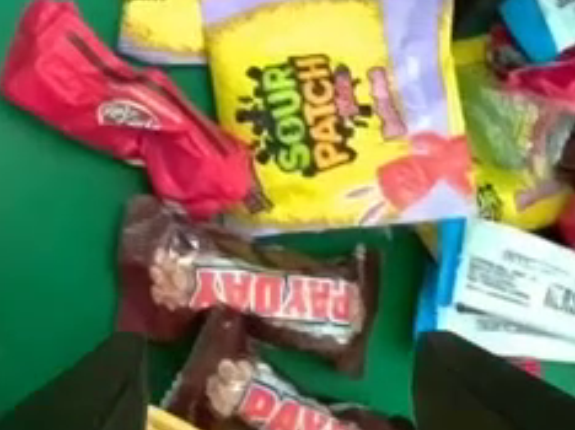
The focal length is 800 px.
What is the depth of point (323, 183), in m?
0.25
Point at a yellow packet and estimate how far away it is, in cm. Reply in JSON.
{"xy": [332, 77], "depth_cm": 25.1}
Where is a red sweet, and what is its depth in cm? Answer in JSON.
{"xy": [114, 104], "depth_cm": 23.4}
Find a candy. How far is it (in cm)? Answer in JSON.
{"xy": [190, 271], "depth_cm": 23.6}
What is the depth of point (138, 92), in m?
0.23
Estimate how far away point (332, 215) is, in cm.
25.2
